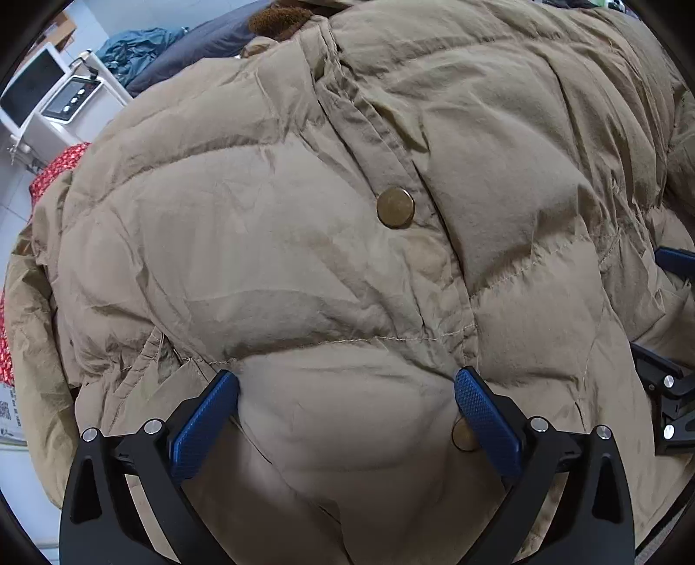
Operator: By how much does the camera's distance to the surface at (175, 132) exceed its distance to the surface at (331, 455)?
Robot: about 25 millimetres
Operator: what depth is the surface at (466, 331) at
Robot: about 96 millimetres
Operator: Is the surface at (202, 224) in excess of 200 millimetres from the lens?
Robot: no
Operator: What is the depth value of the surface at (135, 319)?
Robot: about 95 millimetres
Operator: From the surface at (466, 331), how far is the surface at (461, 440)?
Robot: about 44 millimetres
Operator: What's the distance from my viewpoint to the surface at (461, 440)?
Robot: about 87 millimetres
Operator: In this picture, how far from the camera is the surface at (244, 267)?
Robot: about 99 millimetres
